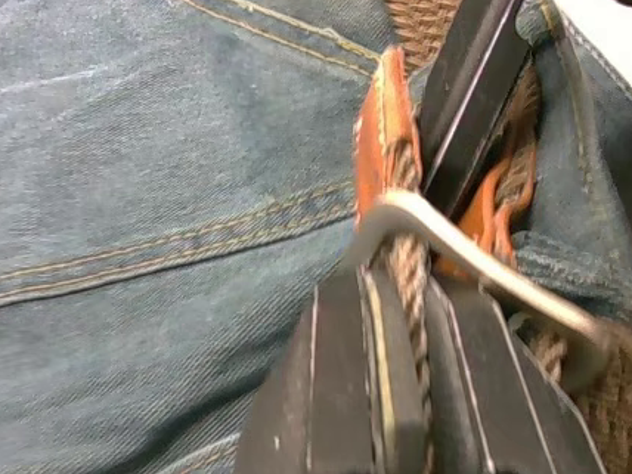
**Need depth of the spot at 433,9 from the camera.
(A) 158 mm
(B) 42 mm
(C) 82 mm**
(A) 158 mm

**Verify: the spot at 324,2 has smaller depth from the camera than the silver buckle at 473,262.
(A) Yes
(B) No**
(B) No

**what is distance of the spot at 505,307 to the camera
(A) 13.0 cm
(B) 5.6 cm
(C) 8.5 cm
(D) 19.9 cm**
(C) 8.5 cm

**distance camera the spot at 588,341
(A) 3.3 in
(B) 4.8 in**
(A) 3.3 in

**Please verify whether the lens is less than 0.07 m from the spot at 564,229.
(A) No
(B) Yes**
(A) No

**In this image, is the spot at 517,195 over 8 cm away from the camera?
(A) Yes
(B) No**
(A) Yes

